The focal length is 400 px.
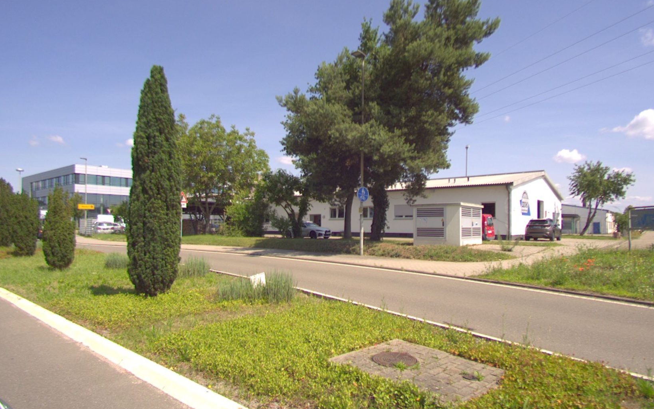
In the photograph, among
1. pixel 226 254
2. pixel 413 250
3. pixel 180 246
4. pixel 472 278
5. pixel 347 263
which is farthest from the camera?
pixel 226 254

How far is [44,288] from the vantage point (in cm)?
924

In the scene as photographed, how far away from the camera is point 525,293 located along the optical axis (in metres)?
8.14

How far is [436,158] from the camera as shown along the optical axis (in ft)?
52.6

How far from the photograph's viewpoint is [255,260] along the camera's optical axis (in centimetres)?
1585

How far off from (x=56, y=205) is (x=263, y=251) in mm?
9809

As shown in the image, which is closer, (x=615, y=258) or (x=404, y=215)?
(x=615, y=258)

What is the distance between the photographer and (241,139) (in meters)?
34.8

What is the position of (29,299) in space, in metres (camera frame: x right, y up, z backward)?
(-5.92, -1.84, -7.88)

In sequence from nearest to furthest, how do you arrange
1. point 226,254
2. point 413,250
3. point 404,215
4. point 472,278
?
point 472,278
point 413,250
point 226,254
point 404,215

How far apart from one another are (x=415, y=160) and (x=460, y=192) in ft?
57.3

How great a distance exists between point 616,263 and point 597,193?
36.3 meters

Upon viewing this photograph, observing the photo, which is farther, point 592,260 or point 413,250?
point 413,250

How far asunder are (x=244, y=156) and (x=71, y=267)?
22.2 metres

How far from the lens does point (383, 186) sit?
59.9 ft

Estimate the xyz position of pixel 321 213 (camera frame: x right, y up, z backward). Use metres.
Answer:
(-0.58, -0.95, -41.03)

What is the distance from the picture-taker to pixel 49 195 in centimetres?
1215

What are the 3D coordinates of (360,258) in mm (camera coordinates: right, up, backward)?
(1331, -2049, -15721)

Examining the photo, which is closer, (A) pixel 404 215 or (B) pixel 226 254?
(B) pixel 226 254

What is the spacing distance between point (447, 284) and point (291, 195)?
21.3m

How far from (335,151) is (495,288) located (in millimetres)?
9805

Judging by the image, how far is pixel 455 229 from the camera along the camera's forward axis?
51.6 ft

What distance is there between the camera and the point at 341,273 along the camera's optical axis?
11695mm
